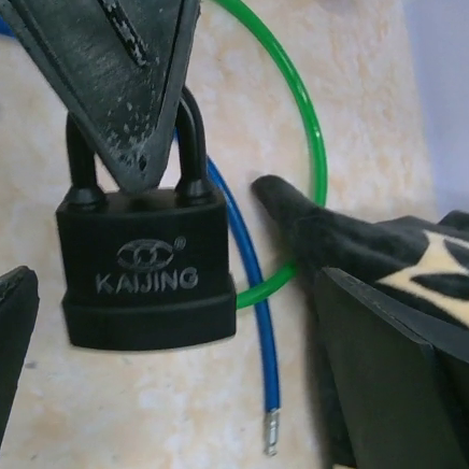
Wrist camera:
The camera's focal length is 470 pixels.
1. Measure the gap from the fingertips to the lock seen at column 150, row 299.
1.4 cm
